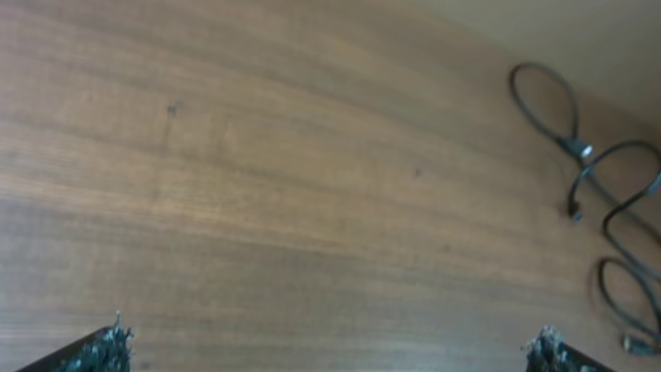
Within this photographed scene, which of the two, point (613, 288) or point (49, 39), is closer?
point (49, 39)

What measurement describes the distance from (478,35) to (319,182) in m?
0.433

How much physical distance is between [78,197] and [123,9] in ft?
0.545

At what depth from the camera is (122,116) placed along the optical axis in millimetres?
275

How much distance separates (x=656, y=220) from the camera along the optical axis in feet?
1.970

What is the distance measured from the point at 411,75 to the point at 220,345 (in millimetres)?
358

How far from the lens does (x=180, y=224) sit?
0.255m

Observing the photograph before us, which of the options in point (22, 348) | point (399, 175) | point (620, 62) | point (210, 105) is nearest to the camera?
point (22, 348)

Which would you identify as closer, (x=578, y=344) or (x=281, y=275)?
(x=281, y=275)

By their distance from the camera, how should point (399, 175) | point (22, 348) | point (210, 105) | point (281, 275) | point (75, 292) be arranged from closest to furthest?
point (22, 348) → point (75, 292) → point (281, 275) → point (210, 105) → point (399, 175)

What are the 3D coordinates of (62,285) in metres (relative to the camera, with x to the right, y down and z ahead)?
(-0.134, 0.050, 0.208)

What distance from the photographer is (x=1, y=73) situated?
0.252m

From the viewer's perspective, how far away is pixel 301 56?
0.398 metres

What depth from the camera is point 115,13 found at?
1.042 feet

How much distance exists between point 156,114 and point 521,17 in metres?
0.537

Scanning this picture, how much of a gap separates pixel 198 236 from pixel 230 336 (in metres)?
0.063

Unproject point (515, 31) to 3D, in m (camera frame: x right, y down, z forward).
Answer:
(0.272, -0.227, 0.624)

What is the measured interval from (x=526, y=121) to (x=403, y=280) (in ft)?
1.165

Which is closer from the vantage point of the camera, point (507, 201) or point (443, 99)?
point (507, 201)

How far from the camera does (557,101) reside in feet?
2.113

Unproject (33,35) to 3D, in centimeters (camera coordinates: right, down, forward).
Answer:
(-19.2, -9.7, 27.5)

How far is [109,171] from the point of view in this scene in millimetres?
251

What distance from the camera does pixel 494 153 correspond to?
0.475m
